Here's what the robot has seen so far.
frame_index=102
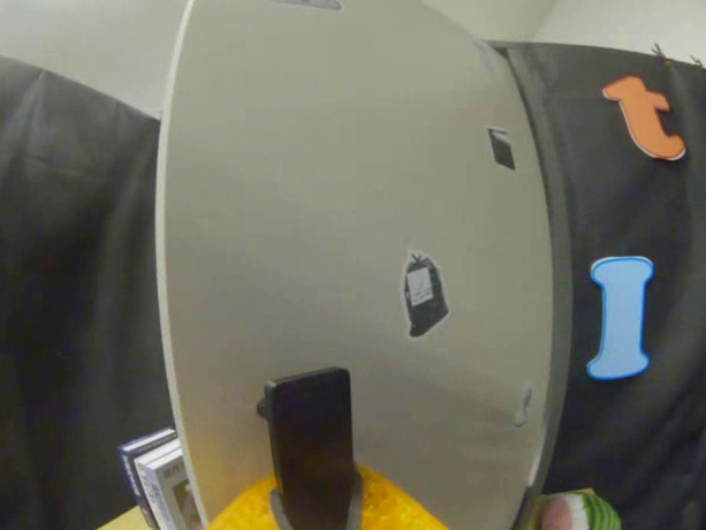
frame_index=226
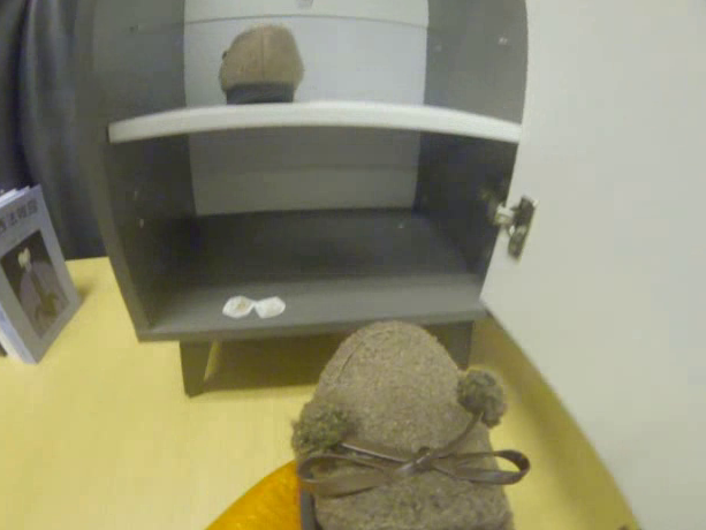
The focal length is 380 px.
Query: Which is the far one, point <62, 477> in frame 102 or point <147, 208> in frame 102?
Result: point <147, 208> in frame 102
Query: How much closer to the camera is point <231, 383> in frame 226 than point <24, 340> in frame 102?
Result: 0.173 metres
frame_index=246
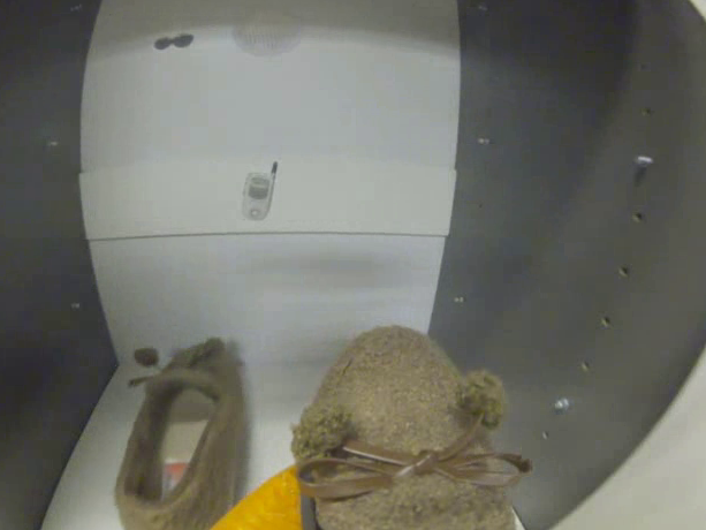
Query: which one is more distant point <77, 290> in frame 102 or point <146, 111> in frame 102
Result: point <146, 111> in frame 102
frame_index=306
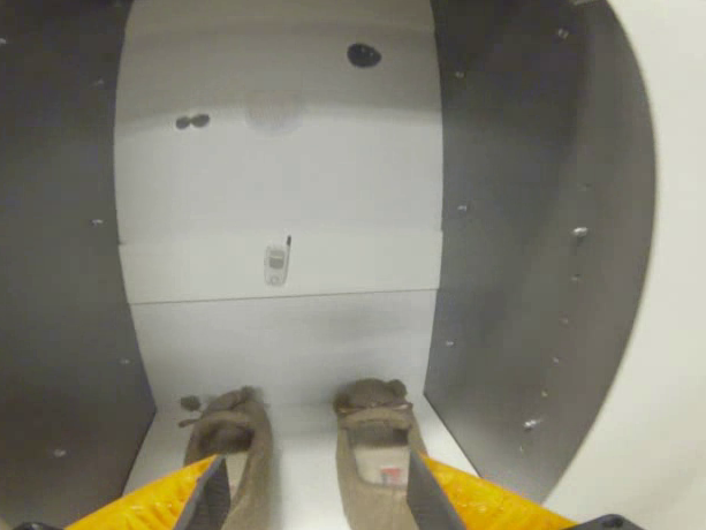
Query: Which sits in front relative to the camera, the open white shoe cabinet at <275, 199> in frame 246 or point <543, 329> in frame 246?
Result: point <543, 329> in frame 246
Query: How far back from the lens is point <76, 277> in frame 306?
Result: 0.251 metres
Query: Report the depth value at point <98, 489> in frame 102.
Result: 0.638 metres
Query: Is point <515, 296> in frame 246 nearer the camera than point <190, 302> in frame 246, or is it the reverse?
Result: point <515, 296> in frame 246
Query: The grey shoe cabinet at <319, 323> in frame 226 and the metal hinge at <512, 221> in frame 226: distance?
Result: 0.206 metres
